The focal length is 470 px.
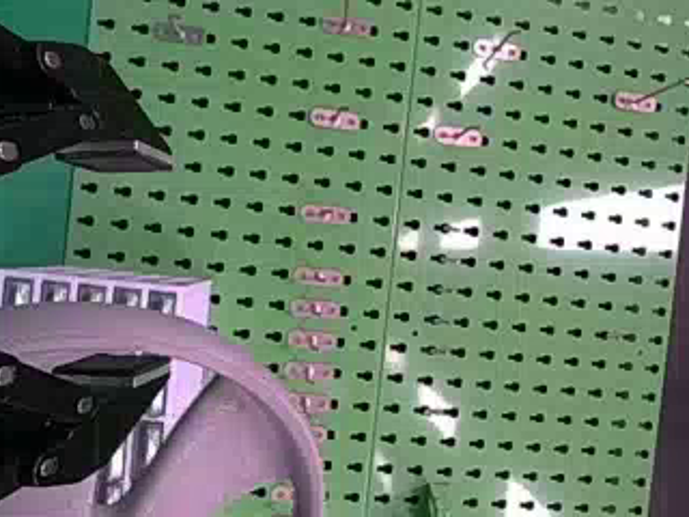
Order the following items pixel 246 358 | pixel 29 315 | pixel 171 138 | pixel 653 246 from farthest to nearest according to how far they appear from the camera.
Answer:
1. pixel 653 246
2. pixel 171 138
3. pixel 246 358
4. pixel 29 315

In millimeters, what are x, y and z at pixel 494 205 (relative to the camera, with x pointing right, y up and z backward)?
(245, 86, -750)

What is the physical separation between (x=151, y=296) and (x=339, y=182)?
1.056ft

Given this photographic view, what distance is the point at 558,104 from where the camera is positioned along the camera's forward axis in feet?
2.474

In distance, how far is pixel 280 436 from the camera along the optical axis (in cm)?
28.5

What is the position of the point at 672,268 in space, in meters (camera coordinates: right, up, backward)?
(0.566, -0.017, -0.770)

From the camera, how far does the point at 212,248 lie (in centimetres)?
72.6

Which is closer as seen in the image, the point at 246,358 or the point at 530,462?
the point at 246,358

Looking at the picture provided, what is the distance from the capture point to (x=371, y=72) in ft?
2.414

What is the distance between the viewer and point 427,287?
746 millimetres

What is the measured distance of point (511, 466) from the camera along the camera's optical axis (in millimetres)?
758

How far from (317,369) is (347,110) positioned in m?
0.411

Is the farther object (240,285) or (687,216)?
(687,216)

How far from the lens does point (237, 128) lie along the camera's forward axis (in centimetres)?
72.5

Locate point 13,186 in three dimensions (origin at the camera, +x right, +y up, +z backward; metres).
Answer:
(-0.408, 0.089, -0.589)

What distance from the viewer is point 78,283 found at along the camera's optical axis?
572mm

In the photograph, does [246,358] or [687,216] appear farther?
[687,216]

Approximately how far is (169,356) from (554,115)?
0.738m

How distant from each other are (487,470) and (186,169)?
0.686 meters

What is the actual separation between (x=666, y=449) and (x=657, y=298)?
0.314 m

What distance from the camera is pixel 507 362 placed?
2.479 ft

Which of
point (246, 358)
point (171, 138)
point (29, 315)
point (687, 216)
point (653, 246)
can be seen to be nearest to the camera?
point (29, 315)

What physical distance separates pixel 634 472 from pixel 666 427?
14.3 cm
